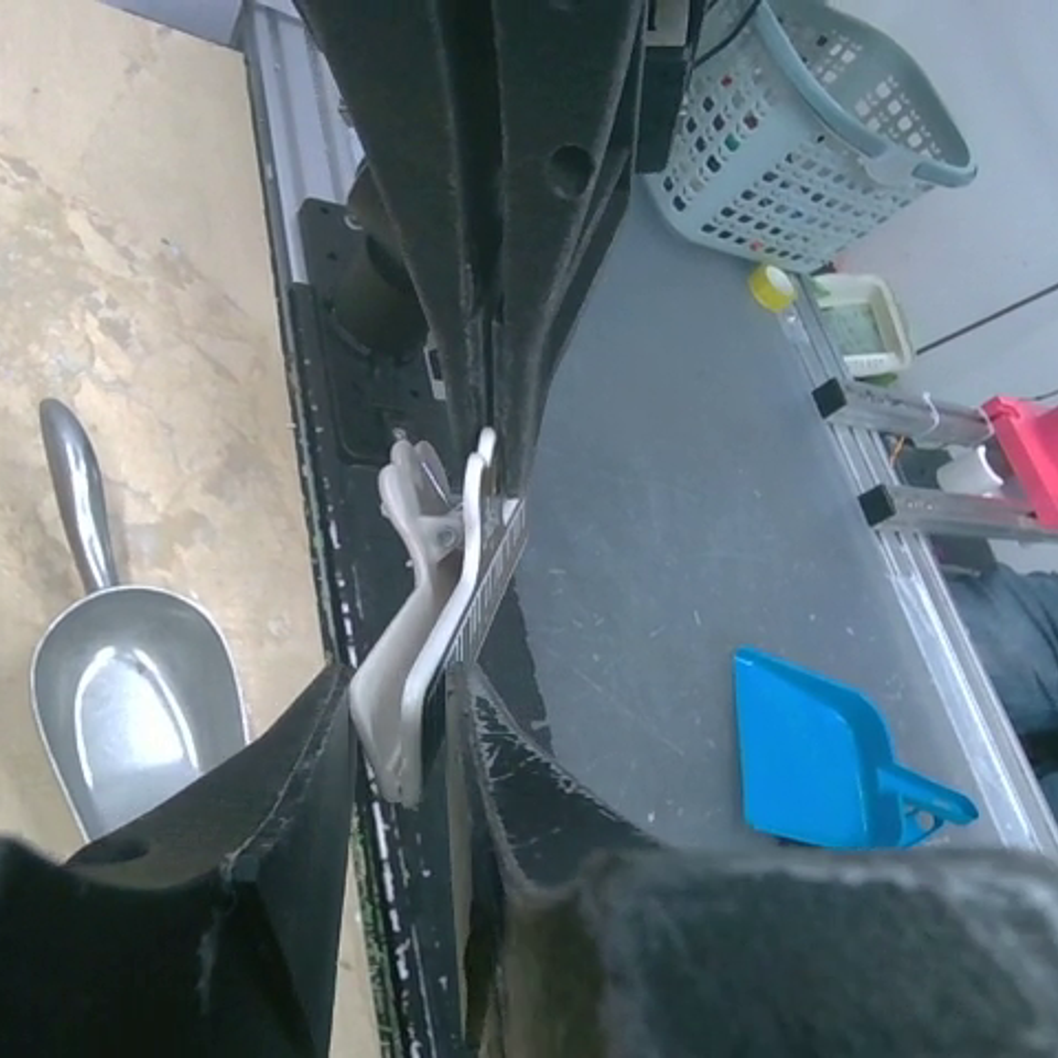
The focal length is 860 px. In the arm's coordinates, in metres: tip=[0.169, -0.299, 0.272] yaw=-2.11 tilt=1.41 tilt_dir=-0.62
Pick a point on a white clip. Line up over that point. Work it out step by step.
White clip: pixel (463, 541)
Spot straight below the gripper: (400, 680)
Error right in the image ~ 0.018 m
Error up in the image ~ 0.038 m
Image right, in the arm's axes = (cos(yaw), sin(yaw)) = (cos(-2.11), sin(-2.11)) = (-0.513, -0.858)
Image up, in the arm's axes = (-sin(yaw), cos(yaw)) = (0.858, -0.513)
Move = error right * image right + error up * image up = 0.018 * (-0.513, -0.858) + 0.038 * (0.858, -0.513) = (0.023, -0.035) m
Target = tip + move = (0.169, -0.299) + (0.023, -0.035) = (0.192, -0.334) m
Length of the move = sqrt(0.023**2 + (-0.035)**2) = 0.042 m
Lined up before moving (within 0.02 m)? 0.042 >= 0.02, so no
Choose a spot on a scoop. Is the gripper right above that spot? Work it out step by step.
Scoop: pixel (135, 693)
Spot straight below the gripper: (400, 680)
Error right in the image ~ -0.011 m
Error up in the image ~ 0.085 m
Image right, in the arm's axes = (cos(yaw), sin(yaw)) = (cos(-2.11), sin(-2.11)) = (-0.513, -0.858)
Image up, in the arm's axes = (-sin(yaw), cos(yaw)) = (0.858, -0.513)
Move = error right * image right + error up * image up = -0.011 * (-0.513, -0.858) + 0.085 * (0.858, -0.513) = (0.079, -0.034) m
Target = tip + move = (0.169, -0.299) + (0.079, -0.034) = (0.248, -0.333) m
Length of the move = sqrt(0.079**2 + (-0.034)**2) = 0.086 m
Lined up (within 0.02 m)? 0.086 >= 0.02, so no
